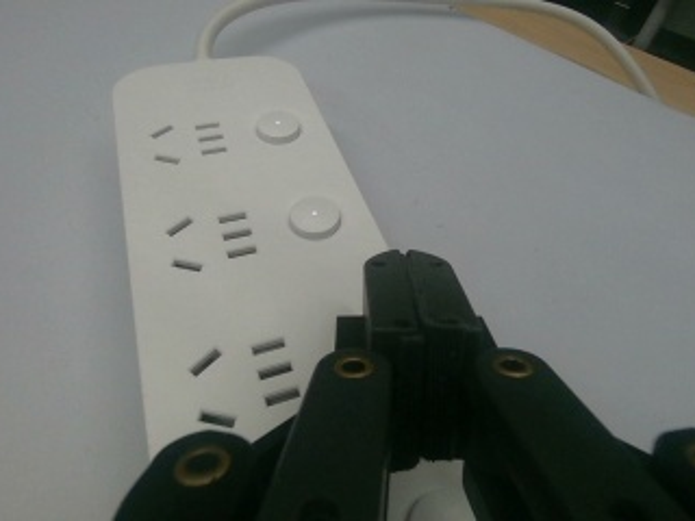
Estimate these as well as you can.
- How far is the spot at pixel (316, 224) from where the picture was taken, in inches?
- 5.2 inches
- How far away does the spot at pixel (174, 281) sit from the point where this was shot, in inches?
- 4.7 inches
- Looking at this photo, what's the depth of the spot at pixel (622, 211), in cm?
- 19.8 centimeters
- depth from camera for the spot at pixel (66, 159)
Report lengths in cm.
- 18.5 centimeters
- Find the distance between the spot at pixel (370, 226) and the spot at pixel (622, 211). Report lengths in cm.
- 12.6 centimeters
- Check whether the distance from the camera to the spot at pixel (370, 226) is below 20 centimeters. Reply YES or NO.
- YES
